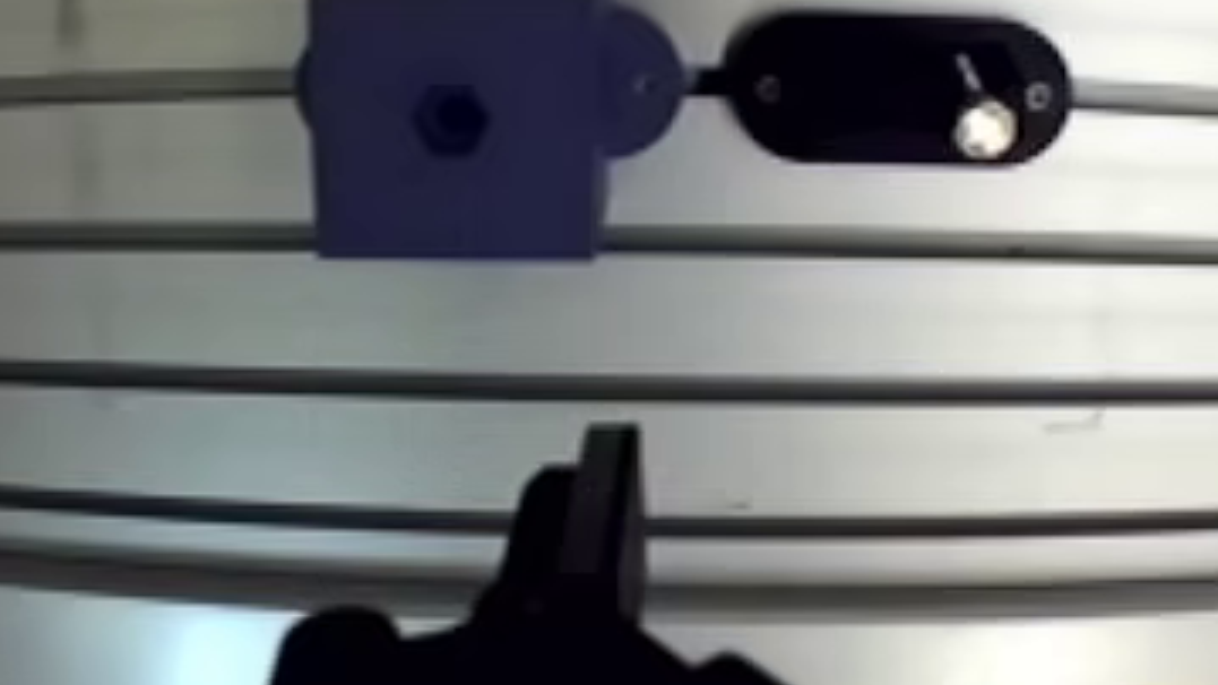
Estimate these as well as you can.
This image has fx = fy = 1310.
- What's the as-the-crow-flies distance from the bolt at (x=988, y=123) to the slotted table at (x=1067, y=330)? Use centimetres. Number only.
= 10.3
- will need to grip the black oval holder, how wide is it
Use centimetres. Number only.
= 4.6
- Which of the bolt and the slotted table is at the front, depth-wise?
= bolt
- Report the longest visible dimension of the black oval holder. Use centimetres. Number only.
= 11.6
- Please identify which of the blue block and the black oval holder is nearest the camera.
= blue block
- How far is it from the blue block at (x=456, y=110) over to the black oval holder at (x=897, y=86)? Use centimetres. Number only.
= 13.3
